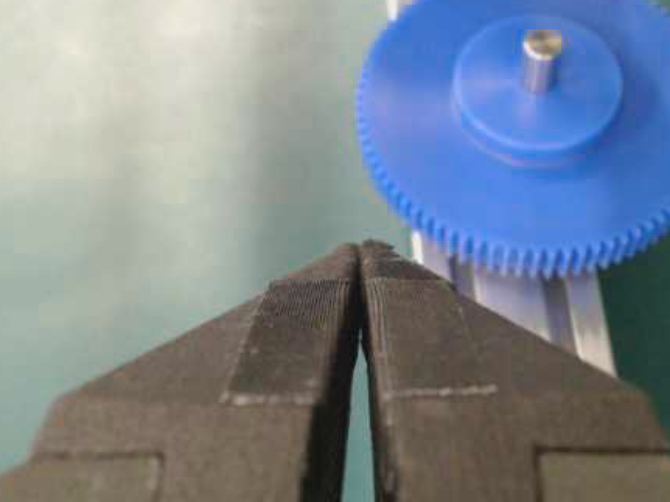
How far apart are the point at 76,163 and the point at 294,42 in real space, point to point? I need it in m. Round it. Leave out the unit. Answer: 0.10
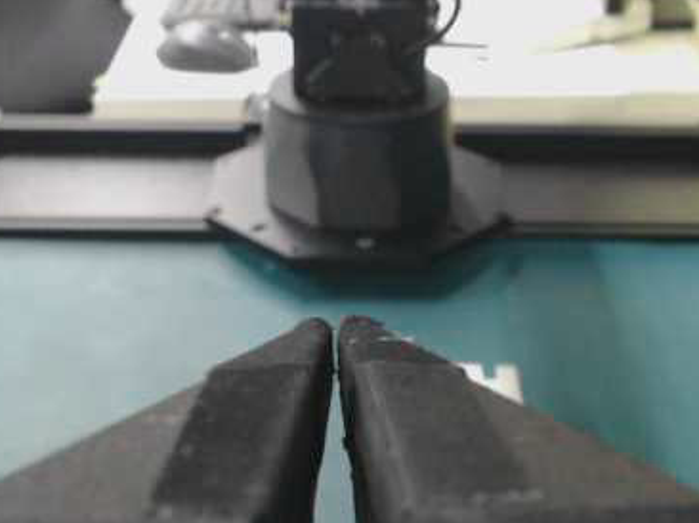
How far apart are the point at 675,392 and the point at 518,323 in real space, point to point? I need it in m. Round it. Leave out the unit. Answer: 0.11
